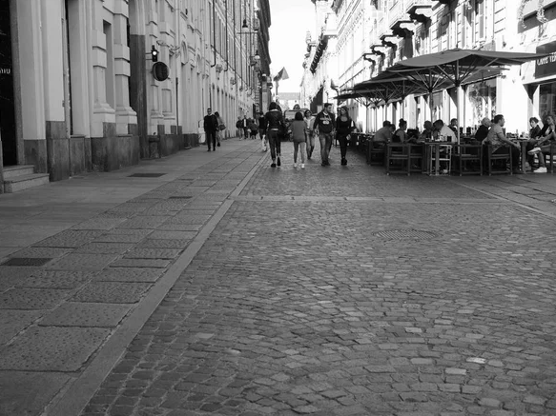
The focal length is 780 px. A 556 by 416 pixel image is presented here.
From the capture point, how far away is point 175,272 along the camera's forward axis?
6650mm

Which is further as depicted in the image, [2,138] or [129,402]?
[2,138]

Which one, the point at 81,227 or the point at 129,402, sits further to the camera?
the point at 81,227

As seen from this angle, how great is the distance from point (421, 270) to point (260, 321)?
2185 mm

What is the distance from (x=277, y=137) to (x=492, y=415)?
680 inches

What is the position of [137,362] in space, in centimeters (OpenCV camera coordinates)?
(-76, 83, 422)

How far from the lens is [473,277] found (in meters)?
6.49

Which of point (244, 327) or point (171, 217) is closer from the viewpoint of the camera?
point (244, 327)

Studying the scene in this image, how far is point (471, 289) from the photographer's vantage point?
601 centimetres

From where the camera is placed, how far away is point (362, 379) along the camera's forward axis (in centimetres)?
392

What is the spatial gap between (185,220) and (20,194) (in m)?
4.05

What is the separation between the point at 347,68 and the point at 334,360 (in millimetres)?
70949

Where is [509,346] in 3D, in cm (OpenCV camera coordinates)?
(133, 79, 449)

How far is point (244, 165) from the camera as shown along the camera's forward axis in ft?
70.9

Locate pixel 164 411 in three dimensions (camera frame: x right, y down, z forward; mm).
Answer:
(-506, 911, 3495)

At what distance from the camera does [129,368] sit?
13.5ft

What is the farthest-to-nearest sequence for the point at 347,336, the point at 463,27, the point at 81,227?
the point at 463,27 → the point at 81,227 → the point at 347,336

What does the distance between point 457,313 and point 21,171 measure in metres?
10.6

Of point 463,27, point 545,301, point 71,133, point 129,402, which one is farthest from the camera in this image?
point 463,27

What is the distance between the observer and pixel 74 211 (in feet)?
35.1

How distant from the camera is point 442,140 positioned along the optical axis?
19.5 m

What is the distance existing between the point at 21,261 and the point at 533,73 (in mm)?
18591

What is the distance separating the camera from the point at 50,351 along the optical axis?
173 inches
